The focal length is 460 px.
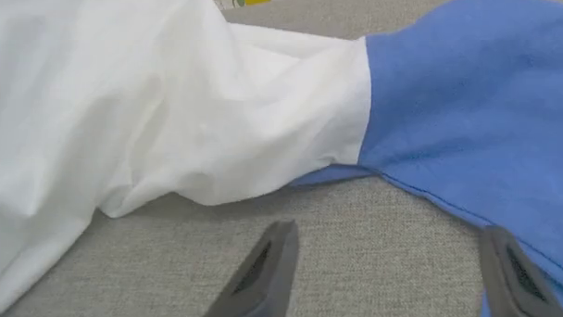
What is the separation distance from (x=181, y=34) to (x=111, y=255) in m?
0.09

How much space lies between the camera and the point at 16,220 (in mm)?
186

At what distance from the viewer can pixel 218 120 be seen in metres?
0.17

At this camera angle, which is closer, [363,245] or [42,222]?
[363,245]

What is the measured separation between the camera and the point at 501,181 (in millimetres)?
149

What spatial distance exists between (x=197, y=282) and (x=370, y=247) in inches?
2.52

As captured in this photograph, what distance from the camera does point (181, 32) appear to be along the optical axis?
0.643 feet

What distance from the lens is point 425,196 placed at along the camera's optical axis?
0.16 m

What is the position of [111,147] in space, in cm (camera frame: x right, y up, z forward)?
(-6.5, 0.3, 19.5)

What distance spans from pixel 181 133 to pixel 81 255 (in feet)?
0.23

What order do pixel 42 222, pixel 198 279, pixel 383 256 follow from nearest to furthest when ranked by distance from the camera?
1. pixel 383 256
2. pixel 198 279
3. pixel 42 222

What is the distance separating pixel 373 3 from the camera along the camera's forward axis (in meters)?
0.30

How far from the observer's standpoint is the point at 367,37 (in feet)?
0.58

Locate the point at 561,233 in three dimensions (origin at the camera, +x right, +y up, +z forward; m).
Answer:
(0.086, -0.023, 0.127)

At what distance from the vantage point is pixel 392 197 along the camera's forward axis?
16.7 cm

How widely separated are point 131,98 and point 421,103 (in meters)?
0.11

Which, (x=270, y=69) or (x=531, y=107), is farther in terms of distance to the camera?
(x=270, y=69)

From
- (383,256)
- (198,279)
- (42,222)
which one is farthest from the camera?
(42,222)

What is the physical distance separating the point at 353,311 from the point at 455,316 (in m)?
0.03

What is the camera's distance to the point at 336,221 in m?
0.17

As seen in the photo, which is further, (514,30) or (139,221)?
(139,221)

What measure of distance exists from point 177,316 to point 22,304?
7.3cm

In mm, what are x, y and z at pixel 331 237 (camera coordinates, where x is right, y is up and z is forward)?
(18, -29, 163)
